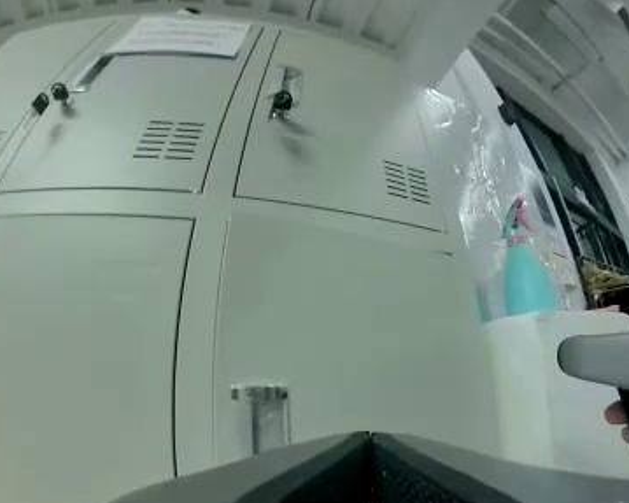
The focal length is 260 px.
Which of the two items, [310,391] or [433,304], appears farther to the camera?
[433,304]

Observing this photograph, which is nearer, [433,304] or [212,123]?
[433,304]

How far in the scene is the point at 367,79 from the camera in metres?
0.44

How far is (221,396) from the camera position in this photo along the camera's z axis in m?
0.18

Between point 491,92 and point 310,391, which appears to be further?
point 491,92

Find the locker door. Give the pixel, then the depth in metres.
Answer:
(337, 312), 0.237 metres

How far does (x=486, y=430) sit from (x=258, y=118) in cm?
45.7

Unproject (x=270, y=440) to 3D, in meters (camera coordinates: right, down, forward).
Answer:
(-0.040, 0.144, 0.175)

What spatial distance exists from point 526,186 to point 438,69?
96.5 cm

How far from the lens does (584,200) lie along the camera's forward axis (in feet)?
7.82

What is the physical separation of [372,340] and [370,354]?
0.045 feet

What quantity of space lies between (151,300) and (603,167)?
678.2cm

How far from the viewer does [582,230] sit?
2.33 metres

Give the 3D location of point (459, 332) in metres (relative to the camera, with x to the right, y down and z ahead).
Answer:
(0.162, 0.087, 0.257)

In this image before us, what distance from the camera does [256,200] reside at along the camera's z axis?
0.894ft

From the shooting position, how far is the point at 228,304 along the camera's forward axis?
0.22 m

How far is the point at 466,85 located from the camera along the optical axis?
1.83 meters

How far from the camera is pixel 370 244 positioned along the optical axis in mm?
280
